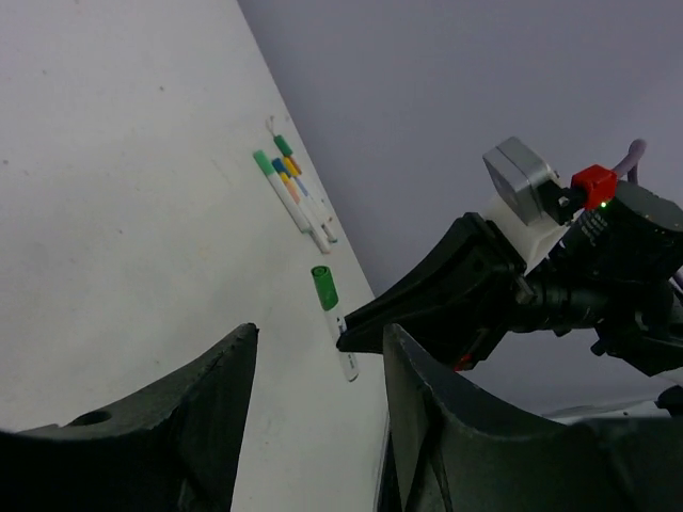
the surface at 156,313 z distance from camera	29.1 centimetres.
proximity winner the surface at 380,148 vs the surface at 226,445	The surface at 226,445.
the surface at 355,182 z-depth	71.6 centimetres.
depth separation the surface at 109,372 to the surface at 238,152	21.9 centimetres.
the surface at 34,317 depth value	21.7 centimetres.
